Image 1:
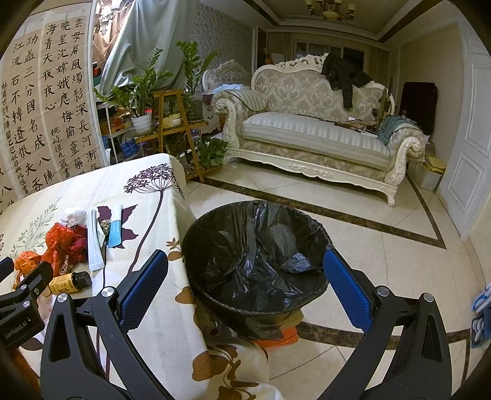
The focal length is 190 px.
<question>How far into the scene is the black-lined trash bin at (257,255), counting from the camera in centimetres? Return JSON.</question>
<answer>{"result_cm": 37.3}</answer>
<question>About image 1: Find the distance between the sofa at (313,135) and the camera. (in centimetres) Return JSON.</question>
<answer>{"result_cm": 131.9}</answer>
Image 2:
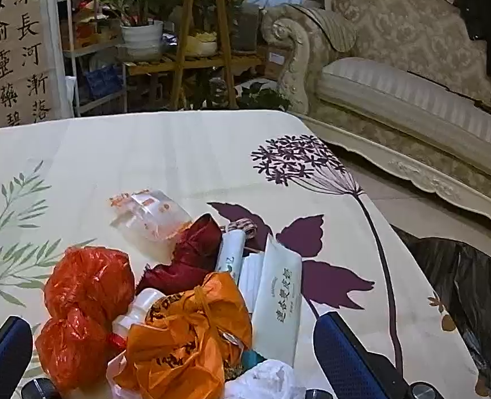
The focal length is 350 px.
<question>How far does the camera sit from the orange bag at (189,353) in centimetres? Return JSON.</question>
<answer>{"result_cm": 13.8}</answer>
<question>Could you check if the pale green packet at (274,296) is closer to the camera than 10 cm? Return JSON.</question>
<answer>{"result": false}</answer>
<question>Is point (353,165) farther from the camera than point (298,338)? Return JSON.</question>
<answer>{"result": true}</answer>
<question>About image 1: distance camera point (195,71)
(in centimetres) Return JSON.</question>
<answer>{"result_cm": 118.0}</answer>
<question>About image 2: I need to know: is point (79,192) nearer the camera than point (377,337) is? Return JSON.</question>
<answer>{"result": false}</answer>
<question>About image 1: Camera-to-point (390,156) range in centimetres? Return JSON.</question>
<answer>{"result_cm": 112.8}</answer>
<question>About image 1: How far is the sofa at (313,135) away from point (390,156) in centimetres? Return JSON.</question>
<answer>{"result_cm": 65.7}</answer>
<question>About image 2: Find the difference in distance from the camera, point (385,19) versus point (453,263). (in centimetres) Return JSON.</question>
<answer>{"result_cm": 134.9}</answer>
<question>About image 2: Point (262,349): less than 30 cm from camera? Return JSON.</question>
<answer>{"result": true}</answer>
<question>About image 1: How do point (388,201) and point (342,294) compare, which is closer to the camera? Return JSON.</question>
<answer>{"result": "point (342,294)"}</answer>
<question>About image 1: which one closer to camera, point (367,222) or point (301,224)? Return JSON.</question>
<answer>{"result": "point (301,224)"}</answer>
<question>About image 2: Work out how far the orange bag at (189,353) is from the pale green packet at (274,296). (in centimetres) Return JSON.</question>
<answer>{"result_cm": 7.2}</answer>
